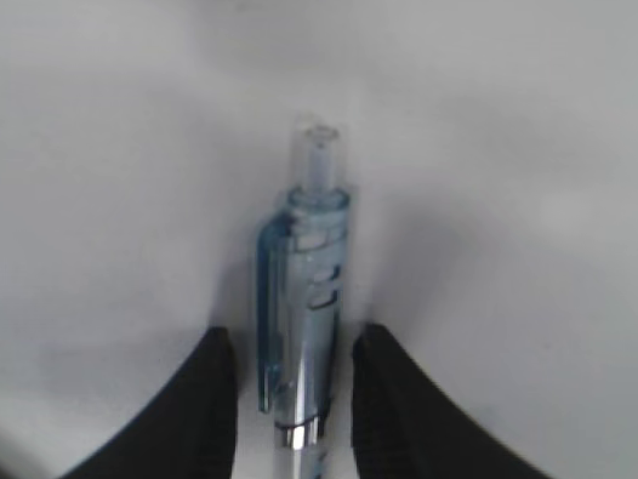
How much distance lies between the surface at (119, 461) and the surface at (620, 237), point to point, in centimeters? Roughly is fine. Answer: Straight line: 9 centimeters.
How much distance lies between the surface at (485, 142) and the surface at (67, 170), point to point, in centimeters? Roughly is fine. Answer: Straight line: 7 centimeters.
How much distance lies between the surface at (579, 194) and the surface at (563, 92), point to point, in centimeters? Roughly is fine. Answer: Straight line: 2 centimeters.
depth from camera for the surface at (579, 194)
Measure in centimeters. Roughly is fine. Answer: About 11 centimeters from the camera.
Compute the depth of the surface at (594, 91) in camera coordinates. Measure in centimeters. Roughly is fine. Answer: Estimated at 10 centimeters.
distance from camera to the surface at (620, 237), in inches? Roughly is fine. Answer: The surface at (620, 237) sits about 5 inches away.
